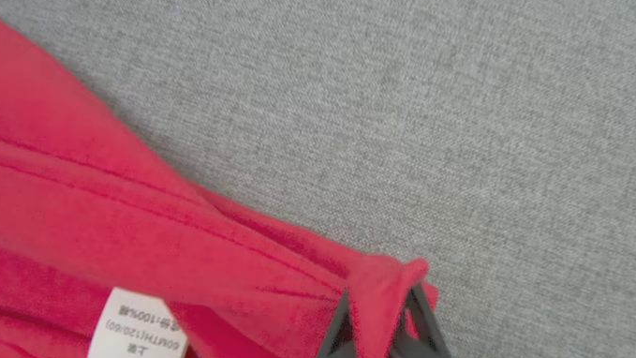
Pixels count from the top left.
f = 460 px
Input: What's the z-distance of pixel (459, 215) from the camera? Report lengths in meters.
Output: 0.131 m
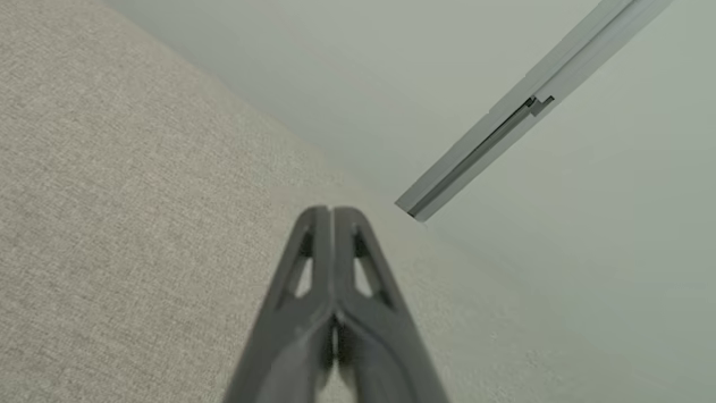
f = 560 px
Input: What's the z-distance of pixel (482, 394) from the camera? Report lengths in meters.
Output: 0.363 m
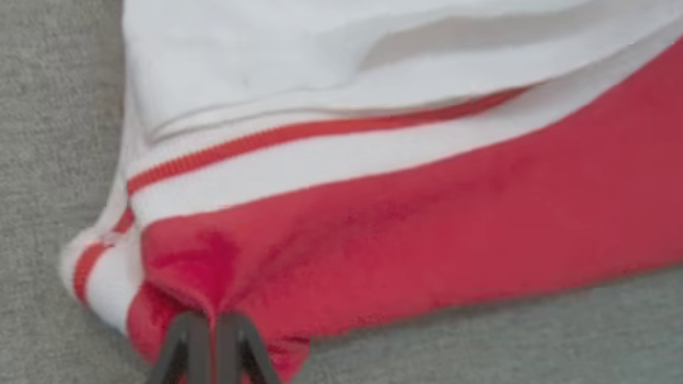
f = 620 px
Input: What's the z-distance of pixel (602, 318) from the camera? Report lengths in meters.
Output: 0.159 m
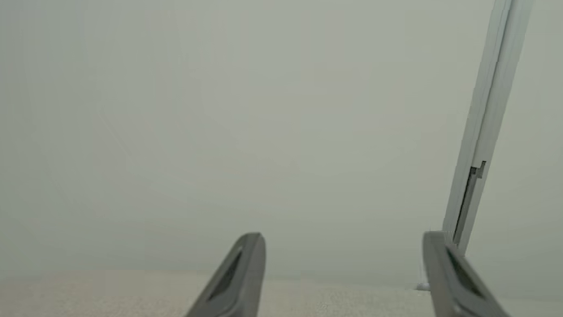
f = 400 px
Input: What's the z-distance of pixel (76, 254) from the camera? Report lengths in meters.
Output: 0.770 m
